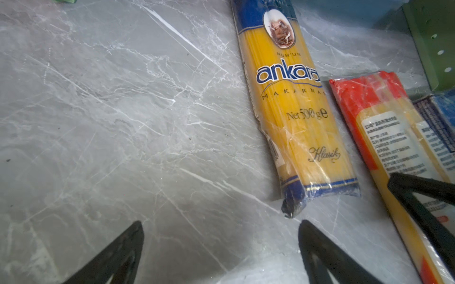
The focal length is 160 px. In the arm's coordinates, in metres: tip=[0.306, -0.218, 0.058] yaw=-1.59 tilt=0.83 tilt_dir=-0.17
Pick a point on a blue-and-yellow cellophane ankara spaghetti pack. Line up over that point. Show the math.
Blue-and-yellow cellophane ankara spaghetti pack: pixel (293, 110)
Going straight down, the gripper lands at: (211, 222)
Gap right in the image ~ 0.067 m
Gap up in the image ~ 0.087 m
Image right, in the arm's axes = (cos(yaw), sin(yaw)) = (cos(-1.59), sin(-1.59)) = (-0.019, -1.000)
Image up, in the arm's axes = (-sin(yaw), cos(yaw)) = (1.000, -0.019)
Move = gap right * image right + gap up * image up = 0.067 * (-0.019, -1.000) + 0.087 * (1.000, -0.019) = (0.086, -0.069) m
Goal = tip + move = (0.306, -0.218) + (0.086, -0.069) = (0.392, -0.287) m
Length of the move = sqrt(0.086**2 + (-0.069)**2) = 0.110 m
Lined up before moving (within 0.02 m)? 0.110 >= 0.02, so no
